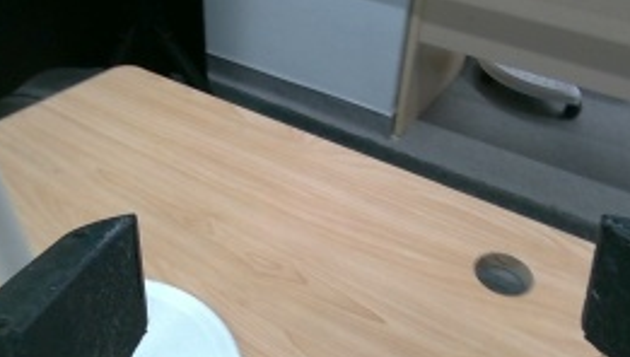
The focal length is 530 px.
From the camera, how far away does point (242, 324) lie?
0.389 metres

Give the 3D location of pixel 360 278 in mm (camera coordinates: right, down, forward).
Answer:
(38, 83, 429)

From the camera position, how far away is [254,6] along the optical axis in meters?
1.729

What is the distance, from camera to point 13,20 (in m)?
1.606

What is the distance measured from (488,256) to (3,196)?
1.229ft

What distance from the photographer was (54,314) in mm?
68

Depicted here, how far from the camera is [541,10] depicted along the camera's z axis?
128.2 centimetres

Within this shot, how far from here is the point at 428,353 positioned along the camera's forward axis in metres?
0.374

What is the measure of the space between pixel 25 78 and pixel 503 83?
1591mm

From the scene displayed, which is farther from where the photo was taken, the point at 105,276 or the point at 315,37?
the point at 315,37

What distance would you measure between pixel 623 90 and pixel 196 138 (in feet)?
3.695

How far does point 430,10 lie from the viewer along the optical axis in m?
1.439

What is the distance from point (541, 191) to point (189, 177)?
1.223m

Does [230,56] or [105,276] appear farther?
[230,56]

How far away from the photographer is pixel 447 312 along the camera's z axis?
15.97 inches

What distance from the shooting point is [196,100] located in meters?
0.650

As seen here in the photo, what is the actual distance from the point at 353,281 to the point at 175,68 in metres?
1.319

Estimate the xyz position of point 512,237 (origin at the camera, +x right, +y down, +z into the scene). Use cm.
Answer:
(18.1, 5.4, 47.5)

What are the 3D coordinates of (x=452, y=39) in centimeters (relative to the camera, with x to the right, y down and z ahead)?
(37.6, -37.8, 144.6)

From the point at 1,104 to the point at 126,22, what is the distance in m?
0.518

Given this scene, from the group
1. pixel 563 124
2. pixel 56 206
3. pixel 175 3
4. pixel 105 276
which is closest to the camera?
pixel 105 276

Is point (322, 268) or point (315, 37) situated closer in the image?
point (322, 268)

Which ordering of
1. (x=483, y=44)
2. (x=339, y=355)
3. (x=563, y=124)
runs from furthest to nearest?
(x=563, y=124)
(x=483, y=44)
(x=339, y=355)
